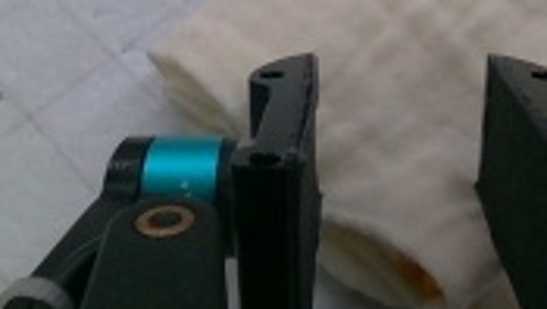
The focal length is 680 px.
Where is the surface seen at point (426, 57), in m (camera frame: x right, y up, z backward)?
(0.028, 0.017, -0.119)

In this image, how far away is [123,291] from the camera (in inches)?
2.37

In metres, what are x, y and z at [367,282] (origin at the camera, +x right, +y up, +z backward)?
(0.014, -0.018, -0.099)

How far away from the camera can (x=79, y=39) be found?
0.139 meters

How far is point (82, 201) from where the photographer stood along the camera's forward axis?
0.124 meters

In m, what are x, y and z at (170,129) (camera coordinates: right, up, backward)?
(-0.017, 0.005, -0.116)

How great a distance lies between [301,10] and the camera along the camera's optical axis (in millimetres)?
126

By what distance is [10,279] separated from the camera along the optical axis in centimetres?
11.8

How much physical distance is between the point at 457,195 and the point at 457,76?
0.026 metres

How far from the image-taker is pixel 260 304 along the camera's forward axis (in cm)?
7.6

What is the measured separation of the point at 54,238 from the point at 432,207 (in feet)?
0.212

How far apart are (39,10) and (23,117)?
0.025 meters

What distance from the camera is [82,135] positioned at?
0.130 metres

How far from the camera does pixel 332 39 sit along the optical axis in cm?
12.1

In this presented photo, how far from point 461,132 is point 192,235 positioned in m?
0.057

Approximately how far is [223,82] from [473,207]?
4.4 cm

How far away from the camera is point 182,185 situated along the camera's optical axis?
80 millimetres

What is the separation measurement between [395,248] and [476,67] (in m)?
0.041
